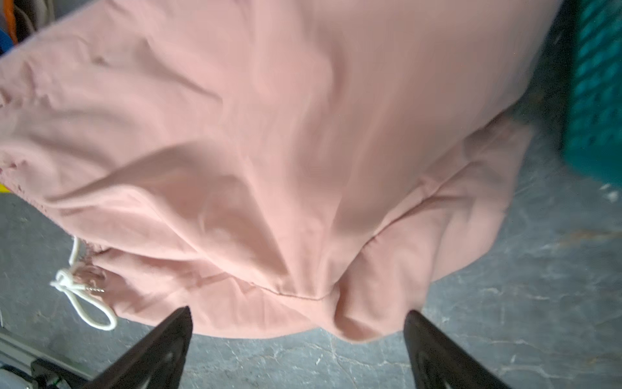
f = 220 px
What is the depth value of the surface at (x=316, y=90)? Approximately 16.3 centimeters.
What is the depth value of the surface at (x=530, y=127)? Approximately 16.2 centimeters.
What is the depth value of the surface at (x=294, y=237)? Approximately 16.8 centimeters.
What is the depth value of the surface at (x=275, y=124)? Approximately 17.5 centimeters.
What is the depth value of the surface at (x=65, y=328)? Approximately 37.9 centimeters.
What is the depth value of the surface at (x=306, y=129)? Approximately 16.6 centimeters.
